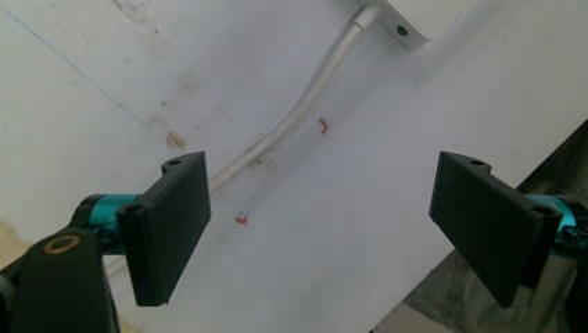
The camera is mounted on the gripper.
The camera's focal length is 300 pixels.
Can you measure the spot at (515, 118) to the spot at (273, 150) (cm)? roughly 18.5 cm
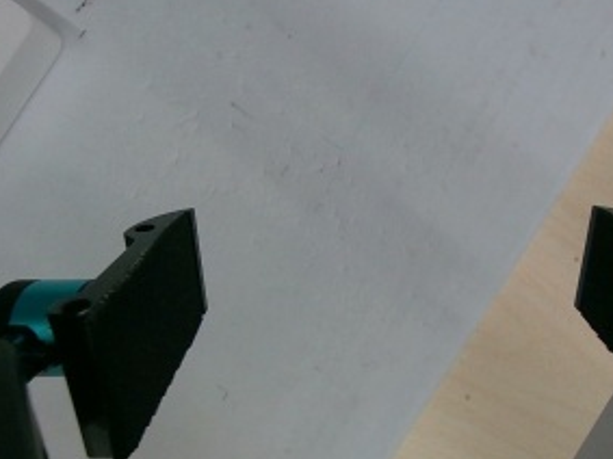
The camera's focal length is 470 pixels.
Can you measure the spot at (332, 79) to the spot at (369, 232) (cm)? roughly 8.6 cm
